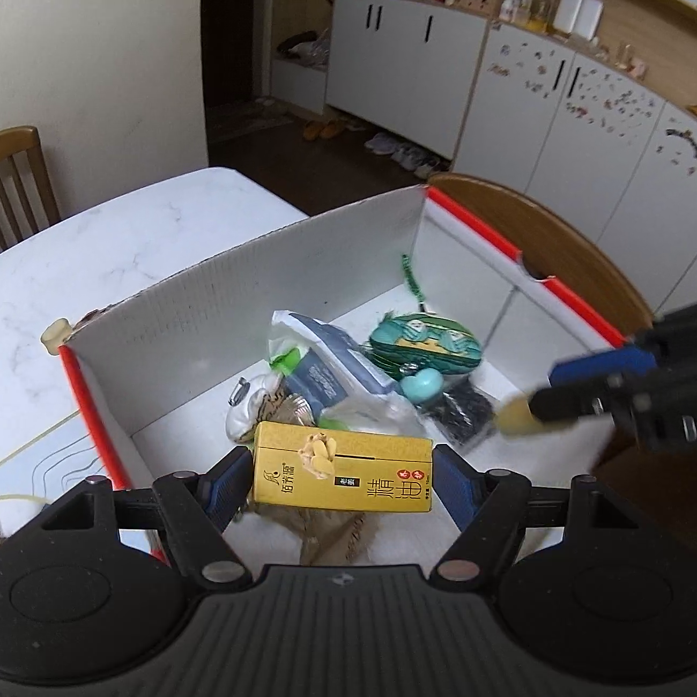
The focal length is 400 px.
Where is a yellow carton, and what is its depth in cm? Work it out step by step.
Position in the image: (314, 468)
Opposite edges: (339, 509), (347, 431)
Apparent size = √((347 − 339)² + (509 − 431)²) = 78 px
Real size ≈ 2.9 cm
Distance = focal length × real size / apparent size = 400 × 2.9 / 78 = 14.9 cm
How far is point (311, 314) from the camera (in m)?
0.314
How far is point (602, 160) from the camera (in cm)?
123.8
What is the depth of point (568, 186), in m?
1.433
